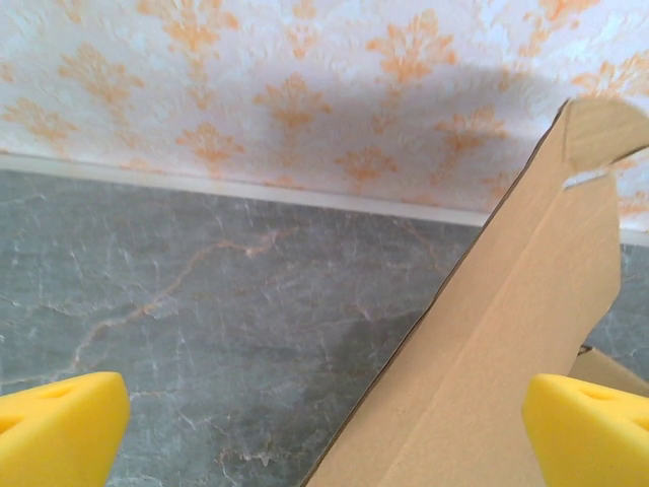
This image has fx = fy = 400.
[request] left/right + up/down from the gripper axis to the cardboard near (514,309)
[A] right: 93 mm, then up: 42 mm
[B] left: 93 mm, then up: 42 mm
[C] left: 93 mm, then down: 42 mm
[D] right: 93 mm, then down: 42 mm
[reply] [D]
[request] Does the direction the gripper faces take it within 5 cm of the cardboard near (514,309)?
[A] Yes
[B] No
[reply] [B]
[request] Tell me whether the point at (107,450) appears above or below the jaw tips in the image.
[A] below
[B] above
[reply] [A]
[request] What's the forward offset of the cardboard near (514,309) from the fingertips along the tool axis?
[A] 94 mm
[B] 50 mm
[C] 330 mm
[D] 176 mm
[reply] [A]
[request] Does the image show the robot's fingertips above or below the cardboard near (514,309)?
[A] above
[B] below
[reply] [B]
